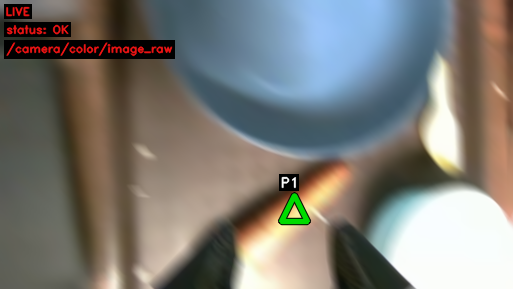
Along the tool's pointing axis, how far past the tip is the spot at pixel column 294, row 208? 10.1 cm.
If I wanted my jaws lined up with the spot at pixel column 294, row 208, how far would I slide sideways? Right: 0.9 cm.
